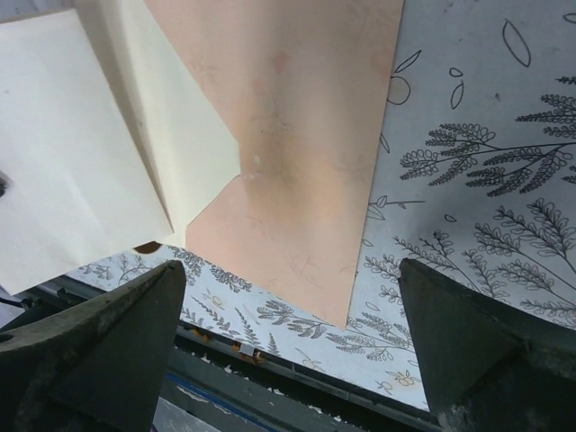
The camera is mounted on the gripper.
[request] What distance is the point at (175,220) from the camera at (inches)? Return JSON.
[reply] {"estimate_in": 9.3}
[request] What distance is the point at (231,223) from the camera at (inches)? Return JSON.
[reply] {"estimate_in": 8.2}
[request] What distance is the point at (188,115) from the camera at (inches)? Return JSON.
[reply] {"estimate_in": 7.2}
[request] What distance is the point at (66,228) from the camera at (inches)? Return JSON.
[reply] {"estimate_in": 8.1}
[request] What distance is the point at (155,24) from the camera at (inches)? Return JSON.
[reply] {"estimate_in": 6.5}
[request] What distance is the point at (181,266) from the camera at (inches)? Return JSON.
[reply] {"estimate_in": 5.8}
